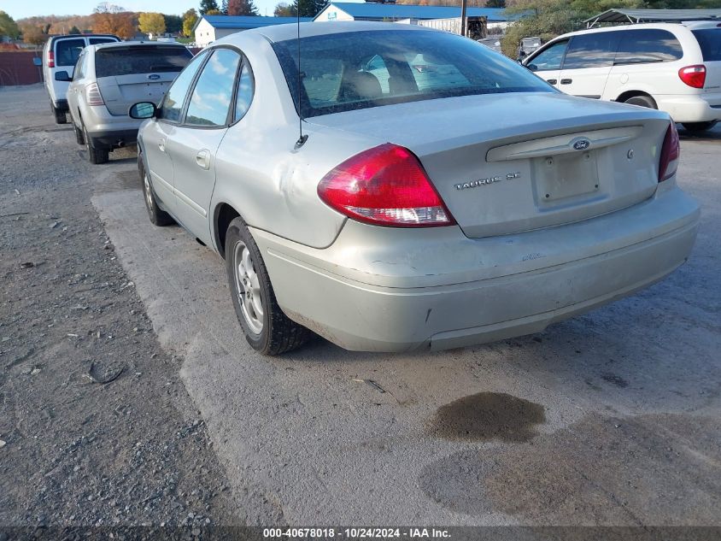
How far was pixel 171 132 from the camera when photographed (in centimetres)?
461

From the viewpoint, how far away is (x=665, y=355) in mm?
3347

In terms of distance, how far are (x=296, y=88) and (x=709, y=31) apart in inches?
337

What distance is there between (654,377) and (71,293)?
3.80m

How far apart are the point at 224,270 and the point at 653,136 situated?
3.15 meters

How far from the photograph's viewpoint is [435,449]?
2.68 meters

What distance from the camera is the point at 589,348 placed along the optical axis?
348 centimetres

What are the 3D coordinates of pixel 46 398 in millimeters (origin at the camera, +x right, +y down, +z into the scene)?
(-1552, 633, 3198)

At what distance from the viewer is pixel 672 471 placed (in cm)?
246

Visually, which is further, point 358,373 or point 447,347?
point 358,373

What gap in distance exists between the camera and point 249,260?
3450 mm

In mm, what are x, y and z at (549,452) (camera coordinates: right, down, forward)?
(768, 738, 2624)

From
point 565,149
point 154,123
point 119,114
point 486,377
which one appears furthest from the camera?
point 119,114

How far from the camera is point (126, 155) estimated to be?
11355mm

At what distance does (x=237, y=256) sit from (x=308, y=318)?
90 centimetres

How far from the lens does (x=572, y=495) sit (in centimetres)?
237

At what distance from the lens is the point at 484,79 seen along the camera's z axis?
348 cm

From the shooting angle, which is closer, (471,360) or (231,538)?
(231,538)

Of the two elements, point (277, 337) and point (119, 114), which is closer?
point (277, 337)

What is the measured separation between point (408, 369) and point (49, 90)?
55.2ft

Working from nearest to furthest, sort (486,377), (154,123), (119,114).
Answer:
1. (486,377)
2. (154,123)
3. (119,114)

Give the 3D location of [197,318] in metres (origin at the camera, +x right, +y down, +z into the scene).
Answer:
(-1.03, 0.30, 4.11)

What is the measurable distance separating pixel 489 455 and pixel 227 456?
3.53 feet
